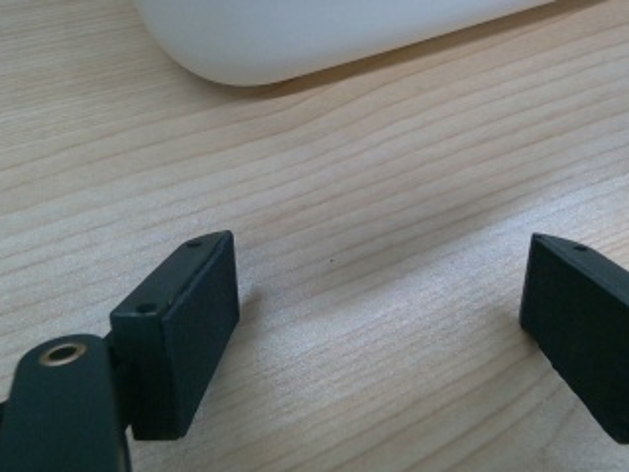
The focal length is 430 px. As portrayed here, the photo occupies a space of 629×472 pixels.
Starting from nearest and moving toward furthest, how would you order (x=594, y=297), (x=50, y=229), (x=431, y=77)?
(x=594, y=297), (x=50, y=229), (x=431, y=77)

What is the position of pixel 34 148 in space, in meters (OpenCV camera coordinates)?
(-0.087, -0.027, 0.137)

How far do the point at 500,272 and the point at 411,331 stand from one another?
1.17 inches

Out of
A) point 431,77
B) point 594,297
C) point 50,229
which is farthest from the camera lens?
point 431,77

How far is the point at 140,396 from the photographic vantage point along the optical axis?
0.067 meters

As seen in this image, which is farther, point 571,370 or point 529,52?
point 529,52

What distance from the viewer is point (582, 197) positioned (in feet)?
0.399

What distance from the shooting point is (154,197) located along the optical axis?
12.7 cm

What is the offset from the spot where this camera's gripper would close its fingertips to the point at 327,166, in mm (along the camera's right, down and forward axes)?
(-13, -29, 17)

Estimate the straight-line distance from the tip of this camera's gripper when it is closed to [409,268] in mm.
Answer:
9

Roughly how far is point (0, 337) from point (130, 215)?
0.043 m

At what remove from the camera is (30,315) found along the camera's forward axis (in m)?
0.112

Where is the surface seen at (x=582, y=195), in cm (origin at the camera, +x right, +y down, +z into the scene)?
(8.0, -1.2, 12.2)

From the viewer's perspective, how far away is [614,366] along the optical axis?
66 millimetres

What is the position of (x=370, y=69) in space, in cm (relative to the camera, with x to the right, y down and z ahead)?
(2.0, -5.8, 14.9)

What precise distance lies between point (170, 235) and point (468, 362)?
0.282ft

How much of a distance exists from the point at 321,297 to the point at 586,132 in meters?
0.102

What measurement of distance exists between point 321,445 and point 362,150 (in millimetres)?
84

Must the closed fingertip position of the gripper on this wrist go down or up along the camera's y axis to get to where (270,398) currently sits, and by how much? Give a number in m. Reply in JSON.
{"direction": "down", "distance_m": 0.030}

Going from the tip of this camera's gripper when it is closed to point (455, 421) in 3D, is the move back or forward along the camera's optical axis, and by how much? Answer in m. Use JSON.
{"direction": "back", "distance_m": 0.017}

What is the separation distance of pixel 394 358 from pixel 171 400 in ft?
0.180

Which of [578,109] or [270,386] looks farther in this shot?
[578,109]

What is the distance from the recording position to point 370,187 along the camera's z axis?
126 mm

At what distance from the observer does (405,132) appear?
0.444 ft

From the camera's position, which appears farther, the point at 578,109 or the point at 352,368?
the point at 578,109

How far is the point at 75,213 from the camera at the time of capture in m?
0.126

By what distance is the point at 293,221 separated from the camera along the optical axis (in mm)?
122
